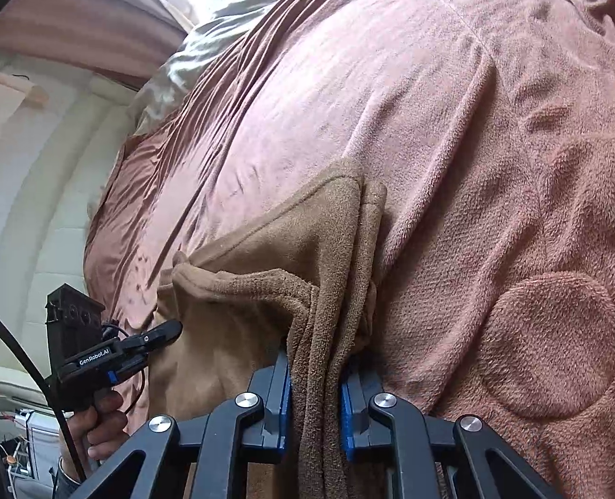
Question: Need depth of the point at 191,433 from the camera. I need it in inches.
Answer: 2.5 inches

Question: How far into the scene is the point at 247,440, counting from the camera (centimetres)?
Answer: 6.5 centimetres

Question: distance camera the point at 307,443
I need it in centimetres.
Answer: 8.3 centimetres

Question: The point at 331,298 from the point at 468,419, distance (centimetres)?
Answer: 5.8 centimetres

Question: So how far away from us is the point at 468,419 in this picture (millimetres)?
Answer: 62 millimetres

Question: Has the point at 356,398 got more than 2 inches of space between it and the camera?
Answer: Yes

